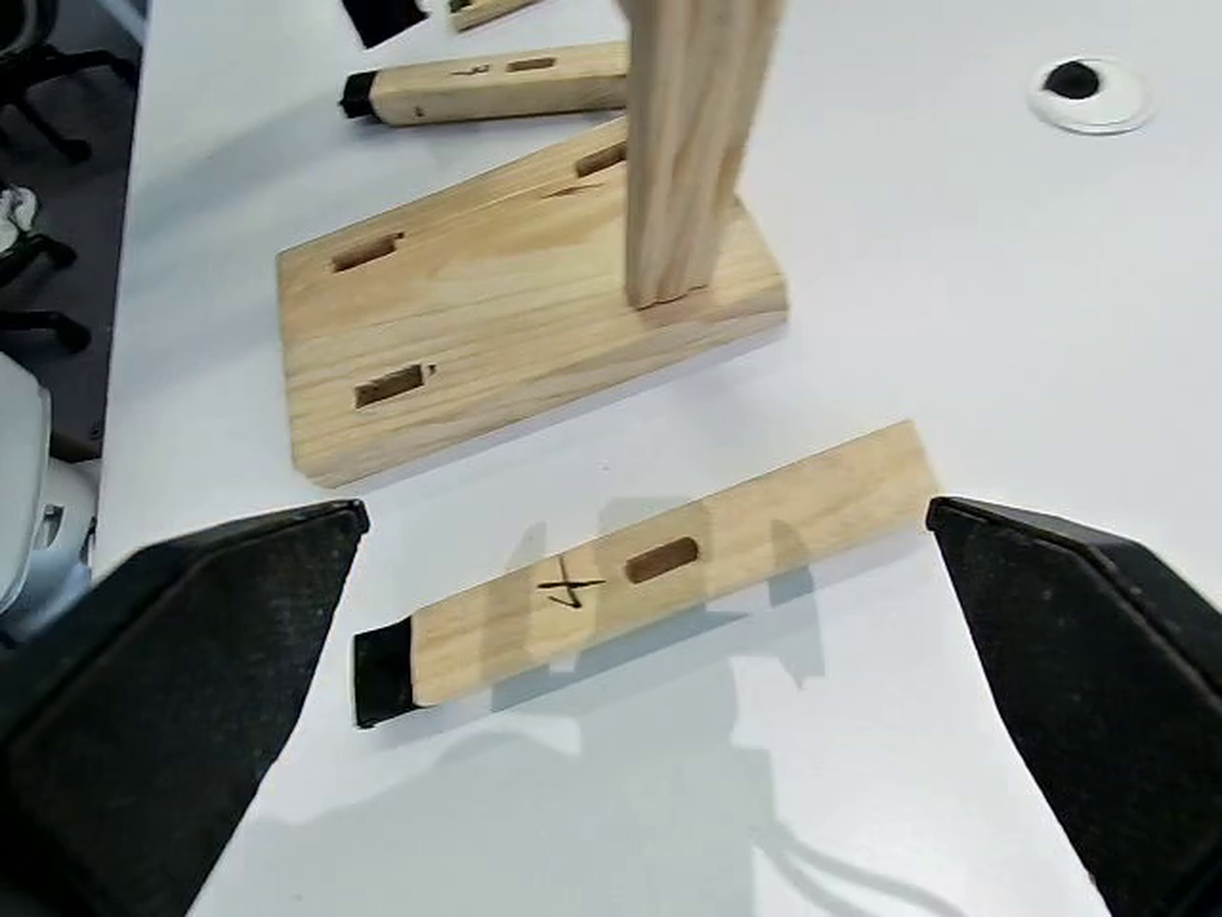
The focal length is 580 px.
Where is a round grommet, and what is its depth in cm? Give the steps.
Pixel: (1079, 94)
Edge pixels: (1030, 95), (1150, 95)
Apparent size = 1150 - 1030 = 120 px
Real size ≈ 5.8 cm
Depth = focal length × real size / apparent size = 580 × 5.8 / 120 = 28.0 cm
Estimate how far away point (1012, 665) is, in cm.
7.8
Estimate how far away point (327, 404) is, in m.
0.271
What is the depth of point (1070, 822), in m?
0.066
